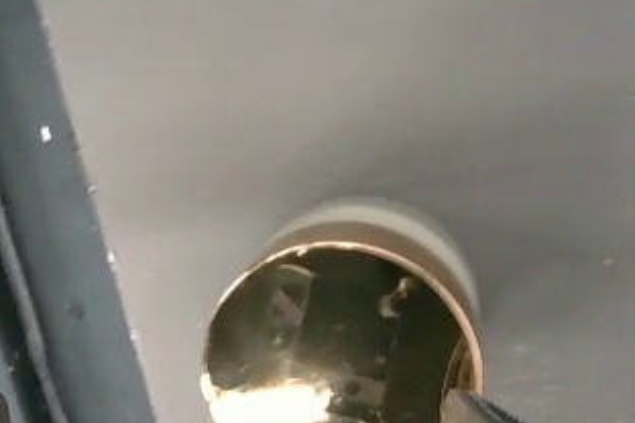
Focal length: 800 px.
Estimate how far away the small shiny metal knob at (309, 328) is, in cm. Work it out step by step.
Actual span ≈ 4.6 cm
Endpoints: (230, 289), (443, 395)
Apparent span = √((443 − 230)² + (395 − 289)²) = 238 px
Distance from the camera = focal length × actual span / apparent span = 800 × 4.6 / 238 = 15.5 cm
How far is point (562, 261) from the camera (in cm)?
18.4
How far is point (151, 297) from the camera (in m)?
0.213
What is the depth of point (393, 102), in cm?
18.2
